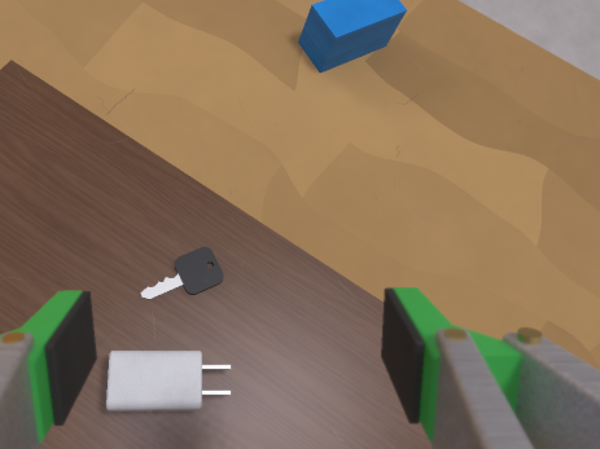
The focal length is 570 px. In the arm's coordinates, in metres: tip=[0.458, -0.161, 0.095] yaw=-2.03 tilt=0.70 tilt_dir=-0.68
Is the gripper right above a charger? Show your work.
Charger: pixel (157, 381)
Where the gripper would land if lowered straight down: (194, 386)
Offset right in the picture ≈ -0.019 m
Offset up in the picture ≈ 0.002 m
Picture right, in the arm's axes = (cos(yaw), sin(yaw)) = (cos(-2.03), sin(-2.03)) = (-0.443, -0.896)
Picture up, in the arm's axes = (-sin(yaw), cos(yaw)) = (0.896, -0.443)
Move = offset right × picture right + offset up × picture up = -0.019 × (-0.443, -0.896) + 0.002 × (0.896, -0.443) = (0.010, 0.016) m
Target = tip + move = (0.458, -0.161) + (0.010, 0.016) = (0.468, -0.145) m
Distance to move = √(0.010² + 0.016²) = 0.019 m
Lined up (within 0.02 m)? 0.019 < 0.02, so yes
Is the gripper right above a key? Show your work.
Key: pixel (191, 274)
Where the gripper would land if lowered straight down: (194, 386)
Offset right in the picture ≈ -0.003 m
Offset up in the picture ≈ 0.062 m
Picture right, in the arm's axes = (cos(yaw), sin(yaw)) = (cos(-2.03), sin(-2.03)) = (-0.443, -0.896)
Picture up, in the arm's axes = (-sin(yaw), cos(yaw)) = (0.896, -0.443)
Move = offset right × picture right + offset up × picture up = -0.003 × (-0.443, -0.896) + 0.062 × (0.896, -0.443) = (0.057, -0.025) m
Target = tip + move = (0.458, -0.161) + (0.057, -0.025) = (0.515, -0.186) m
Distance to move = √(0.057² + (-0.025)²) = 0.062 m
Lined up (within 0.02 m)? 0.062 ≥ 0.02, so no
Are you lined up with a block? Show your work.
Block: pixel (350, 25)
Where the gripper would land if lowered straight down: (194, 386)
Offset right in the picture ≈ 0.093 m
Offset up in the picture ≈ 0.227 m
Picture right, in the arm's axes = (cos(yaw), sin(yaw)) = (cos(-2.03), sin(-2.03)) = (-0.443, -0.896)
Picture up, in the arm's axes = (-sin(yaw), cos(yaw)) = (0.896, -0.443)
Move = offset right × picture right + offset up × picture up = 0.093 × (-0.443, -0.896) + 0.227 × (0.896, -0.443) = (0.162, -0.184) m
Target = tip + move = (0.458, -0.161) + (0.162, -0.184) = (0.620, -0.345) m
Distance to move = √(0.162² + (-0.184)²) = 0.245 m
Lined up (within 0.02 m)? 0.245 ≥ 0.02, so no
